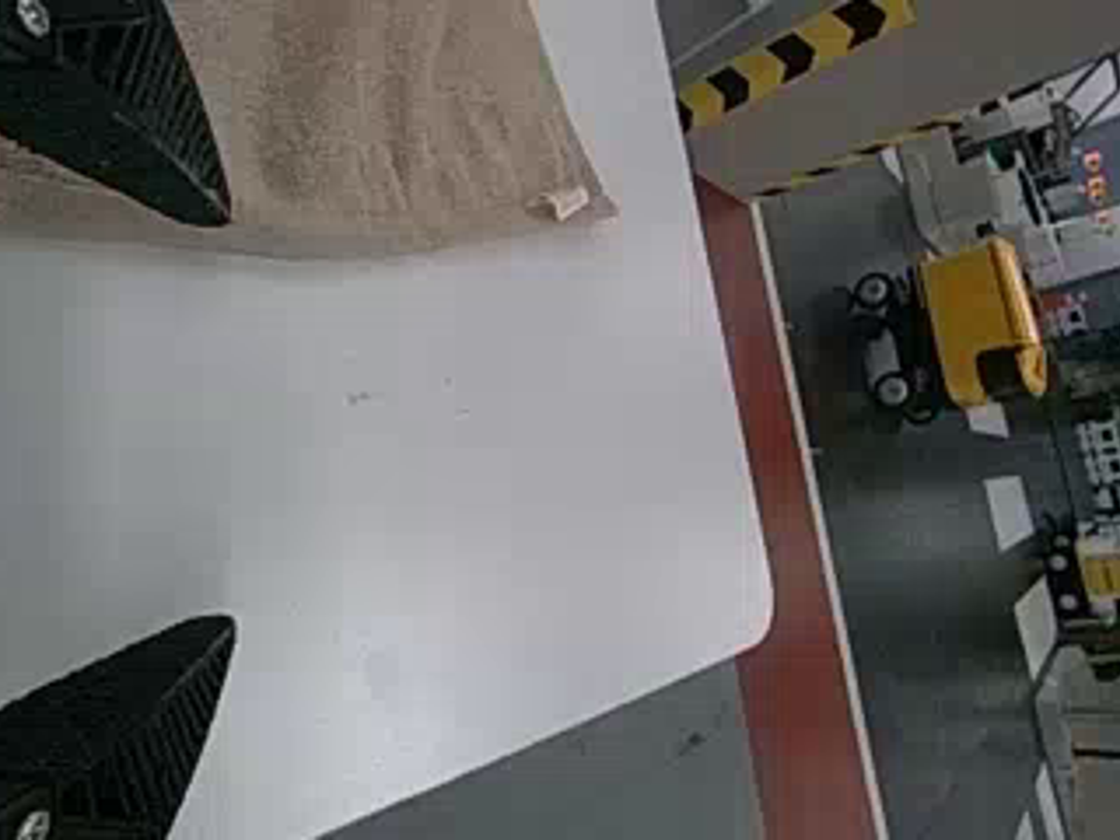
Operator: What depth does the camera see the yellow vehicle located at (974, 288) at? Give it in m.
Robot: 3.57
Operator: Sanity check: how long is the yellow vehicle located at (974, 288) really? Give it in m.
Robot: 0.71
